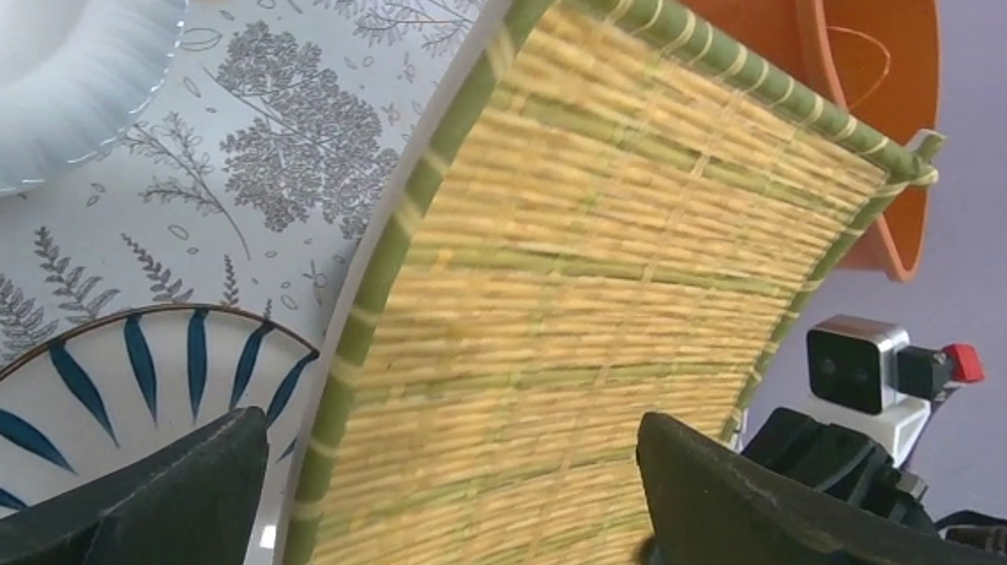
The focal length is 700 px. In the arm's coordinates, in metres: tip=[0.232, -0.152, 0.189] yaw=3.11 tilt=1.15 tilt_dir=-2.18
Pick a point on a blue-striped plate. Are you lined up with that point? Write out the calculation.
Blue-striped plate: at (124, 385)
Where the gripper would land if lowered vertically: (397, 421)
Offset right in the picture ≈ 0.003 m
Offset up in the picture ≈ 0.001 m
Picture right, in the arm's axes = (cos(yaw), sin(yaw)) = (cos(3.11), sin(3.11)) = (-1.000, 0.032)
Picture up, in the arm's axes = (-sin(yaw), cos(yaw)) = (-0.032, -1.000)
Move = offset right × picture right + offset up × picture up = 0.003 × (-1.000, 0.032) + 0.001 × (-0.032, -1.000) = (-0.003, -0.001) m
New position = tip + move = (0.232, -0.152) + (-0.003, -0.001) = (0.229, -0.153) m
Length of the move = √((-0.003)² + (-0.001)²) = 0.003 m
Lined up (within 0.02 m)? 0.003 < 0.02, so yes
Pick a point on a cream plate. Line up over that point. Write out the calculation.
Cream plate: at (45, 15)
Where the gripper would land if lowered vertically: (397, 421)
Offset right in the picture ≈ -0.030 m
Offset up in the picture ≈ 0.122 m
Picture right, in the arm's axes = (cos(yaw), sin(yaw)) = (cos(3.11), sin(3.11)) = (-1.000, 0.032)
Picture up, in the arm's axes = (-sin(yaw), cos(yaw)) = (-0.032, -1.000)
Move = offset right × picture right + offset up × picture up = -0.030 × (-1.000, 0.032) + 0.122 × (-0.032, -1.000) = (0.026, -0.123) m
New position = tip + move = (0.232, -0.152) + (0.026, -0.123) = (0.258, -0.275) m
Length of the move = √(0.026² + (-0.123)²) = 0.126 m
Lined up already (within 0.02 m)? 0.126 ≥ 0.02, so no
